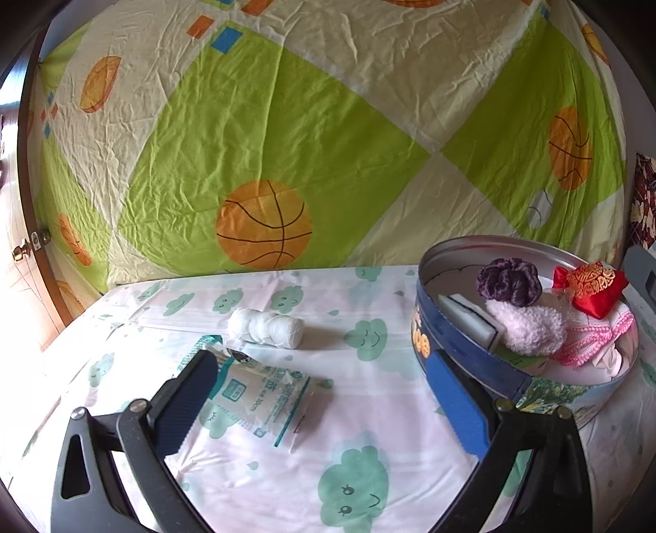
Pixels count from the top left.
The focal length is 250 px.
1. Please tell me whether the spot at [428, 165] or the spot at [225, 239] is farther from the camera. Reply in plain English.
Of the spot at [428, 165] and the spot at [225, 239], the more remote from the camera is the spot at [225, 239].
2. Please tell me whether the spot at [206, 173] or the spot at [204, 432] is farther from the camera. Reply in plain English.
Of the spot at [206, 173] and the spot at [204, 432], the more remote from the camera is the spot at [206, 173].
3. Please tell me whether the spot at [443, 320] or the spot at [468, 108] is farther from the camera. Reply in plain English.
Of the spot at [443, 320] and the spot at [468, 108], the more remote from the camera is the spot at [468, 108].
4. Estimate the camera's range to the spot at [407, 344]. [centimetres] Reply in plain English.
The camera is separated from the spot at [407, 344] by 23.4 cm.
